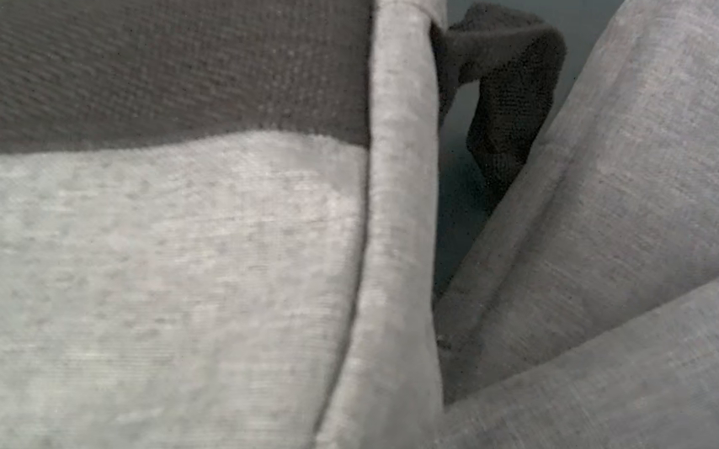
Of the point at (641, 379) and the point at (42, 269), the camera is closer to the point at (42, 269).
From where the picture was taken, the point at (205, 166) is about 3.5 inches away.
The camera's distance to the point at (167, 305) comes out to 3.1 inches.
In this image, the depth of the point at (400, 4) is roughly 3.8 inches.
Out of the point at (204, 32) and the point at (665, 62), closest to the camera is the point at (204, 32).
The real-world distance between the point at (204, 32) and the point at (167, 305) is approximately 1.8 inches.
